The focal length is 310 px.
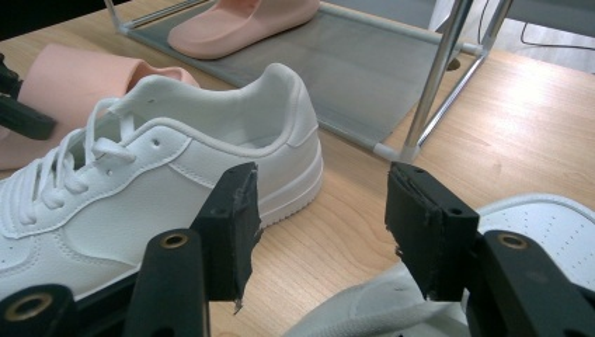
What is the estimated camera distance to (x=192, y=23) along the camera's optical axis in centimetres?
41.9

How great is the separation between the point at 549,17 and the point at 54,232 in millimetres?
1922

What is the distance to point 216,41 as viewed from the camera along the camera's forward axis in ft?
1.28

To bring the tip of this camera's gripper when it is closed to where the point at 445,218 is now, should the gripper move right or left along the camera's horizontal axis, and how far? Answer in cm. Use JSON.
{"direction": "right", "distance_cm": 2.6}

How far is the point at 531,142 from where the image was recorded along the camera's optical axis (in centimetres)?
30.1

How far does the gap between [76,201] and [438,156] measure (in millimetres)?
285

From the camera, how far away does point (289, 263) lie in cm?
22.0

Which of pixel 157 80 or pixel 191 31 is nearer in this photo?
pixel 157 80

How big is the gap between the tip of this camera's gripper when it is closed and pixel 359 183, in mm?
163

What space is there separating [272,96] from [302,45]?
0.24 meters

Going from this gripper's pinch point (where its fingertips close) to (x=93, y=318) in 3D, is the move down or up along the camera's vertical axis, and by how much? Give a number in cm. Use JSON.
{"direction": "down", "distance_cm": 2.3}

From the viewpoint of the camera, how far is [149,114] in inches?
7.88

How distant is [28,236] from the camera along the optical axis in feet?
0.54

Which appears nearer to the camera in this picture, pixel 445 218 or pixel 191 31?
pixel 445 218

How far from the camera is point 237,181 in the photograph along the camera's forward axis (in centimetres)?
9.1

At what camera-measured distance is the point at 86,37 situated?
471mm

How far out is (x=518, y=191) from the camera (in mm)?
261

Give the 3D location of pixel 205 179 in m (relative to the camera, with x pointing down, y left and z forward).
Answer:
(0.006, 0.053, 0.177)

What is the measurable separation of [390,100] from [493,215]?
19.7 centimetres

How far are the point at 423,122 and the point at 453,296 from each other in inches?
7.40

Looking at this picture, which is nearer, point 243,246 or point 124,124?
point 243,246

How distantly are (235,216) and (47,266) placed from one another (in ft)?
0.52

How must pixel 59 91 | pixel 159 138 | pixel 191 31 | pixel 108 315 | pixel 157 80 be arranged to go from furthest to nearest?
1. pixel 191 31
2. pixel 59 91
3. pixel 157 80
4. pixel 159 138
5. pixel 108 315

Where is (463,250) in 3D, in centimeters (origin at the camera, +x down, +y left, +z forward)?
(2.0, -4.0, 7.2)

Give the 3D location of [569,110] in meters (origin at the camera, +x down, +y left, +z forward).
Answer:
(-0.064, -0.300, 0.334)

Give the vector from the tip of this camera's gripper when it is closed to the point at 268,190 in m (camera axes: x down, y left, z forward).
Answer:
(0.009, 0.028, 0.096)

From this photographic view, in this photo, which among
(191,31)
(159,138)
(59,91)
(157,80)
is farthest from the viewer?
(191,31)
